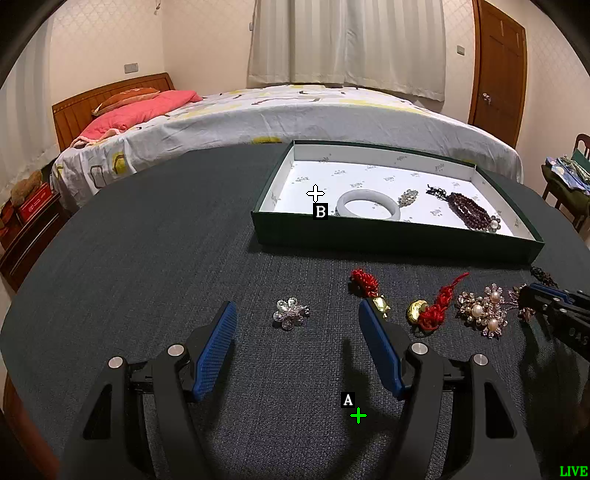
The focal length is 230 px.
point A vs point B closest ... point A
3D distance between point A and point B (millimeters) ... 230
